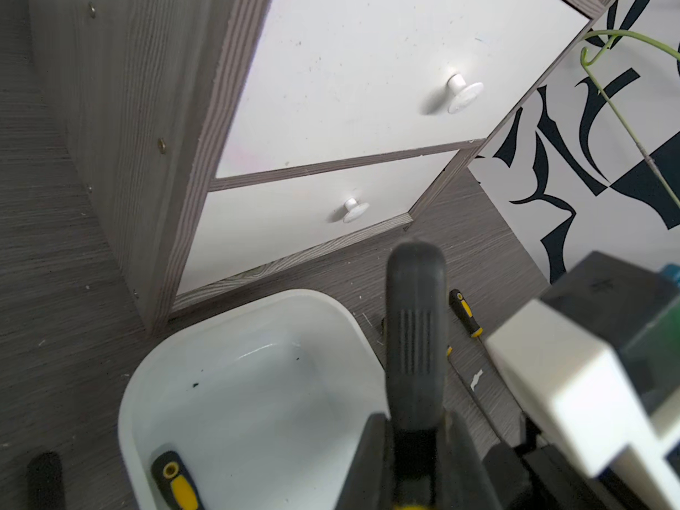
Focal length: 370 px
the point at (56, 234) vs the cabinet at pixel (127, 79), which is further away the point at (56, 234)
